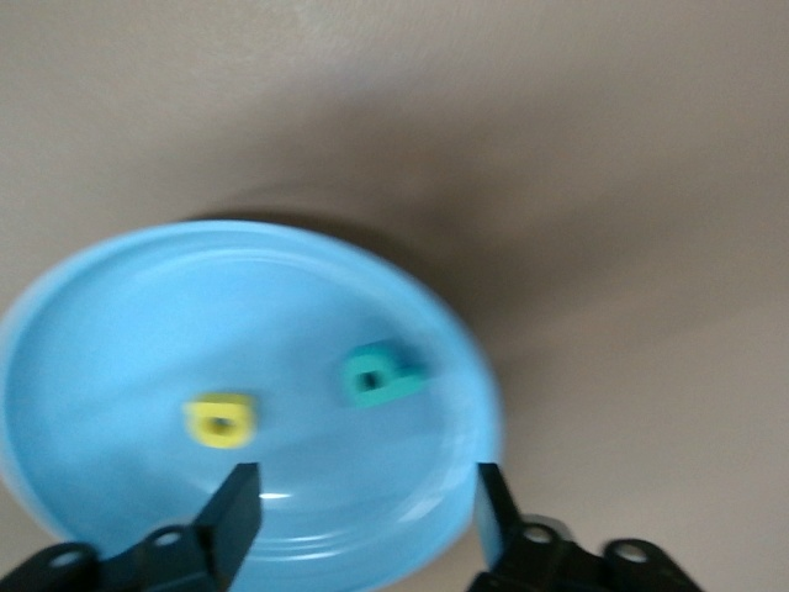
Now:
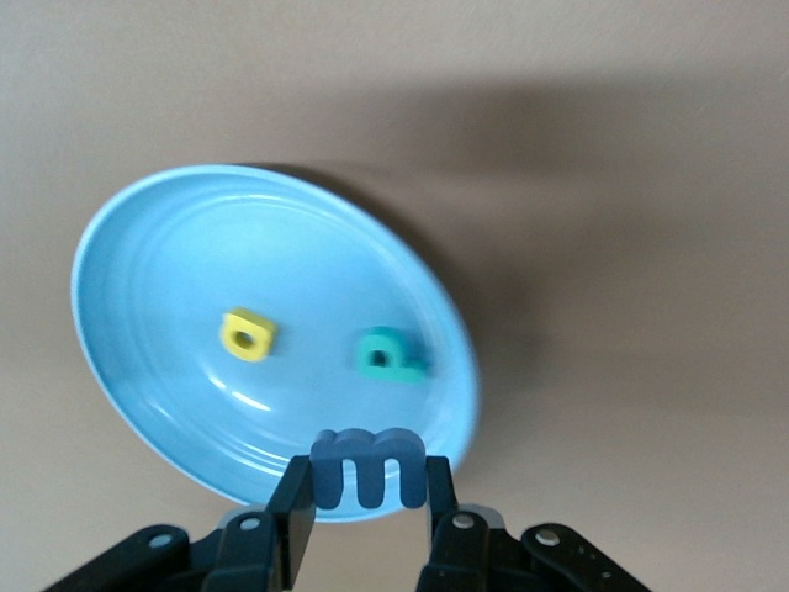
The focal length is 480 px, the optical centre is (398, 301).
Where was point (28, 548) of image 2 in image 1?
out of view
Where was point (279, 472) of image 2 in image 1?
[315, 553]
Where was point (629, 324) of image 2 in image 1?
[602, 238]
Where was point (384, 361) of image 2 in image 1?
[375, 383]
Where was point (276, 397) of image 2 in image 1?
[279, 475]
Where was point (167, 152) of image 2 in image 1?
[52, 258]
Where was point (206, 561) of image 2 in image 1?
on the gripper
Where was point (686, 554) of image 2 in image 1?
[747, 444]
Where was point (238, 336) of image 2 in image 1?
[213, 424]
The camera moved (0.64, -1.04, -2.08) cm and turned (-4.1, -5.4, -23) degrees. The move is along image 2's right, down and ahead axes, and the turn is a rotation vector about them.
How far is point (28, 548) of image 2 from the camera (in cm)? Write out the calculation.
Match in image 1: out of view, so can't triangulate
Depth by eye ≈ 40.5 cm
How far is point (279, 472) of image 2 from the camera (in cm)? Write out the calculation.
Match in image 1: (315, 553)
Lens distortion: small
With the camera's turn undone = (315, 553) rotated by (4.1, 5.4, 23) degrees = (281, 467)
Parallax in y = 467 - 472 = -5 px, too small to triangulate
Depth by eye ≈ 27.0 cm
